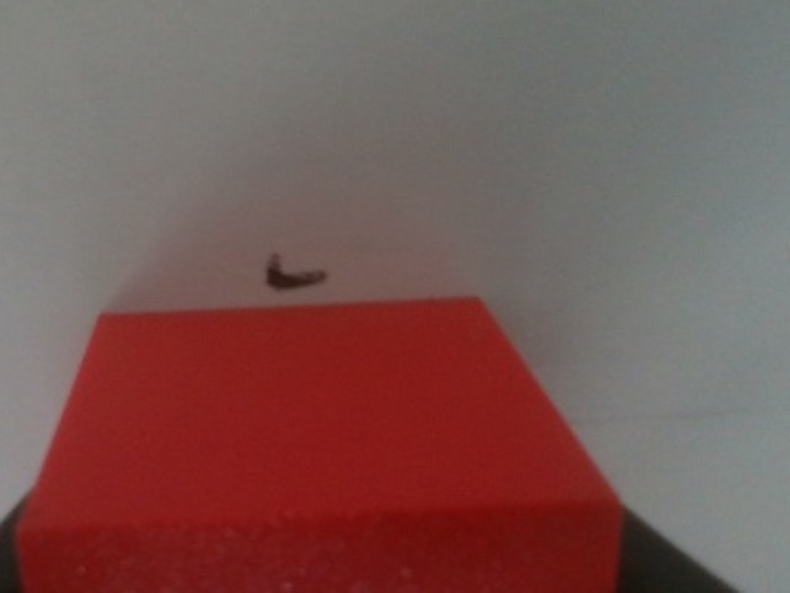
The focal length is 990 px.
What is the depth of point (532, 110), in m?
0.111
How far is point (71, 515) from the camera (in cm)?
8.2
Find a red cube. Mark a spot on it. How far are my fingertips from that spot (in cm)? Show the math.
Where the fingertips would meet: at (327, 547), depth ≈ 11.9 cm
Red cube: at (321, 523), depth ≈ 8.2 cm
Ahead = object depth - fingertip depth = 8.2 - 11.9 = -3.7 cm
Right of the fingertips ≈ -0.2 cm
Down from the fingertips ≈ -1.1 cm
Distance = sqrt(ahead^2 + right^2 + down^2) = sqrt((-3.7)^2 + (-0.2)^2 + (-1.1)^2) = 3.9 cm
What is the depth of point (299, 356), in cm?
10.7
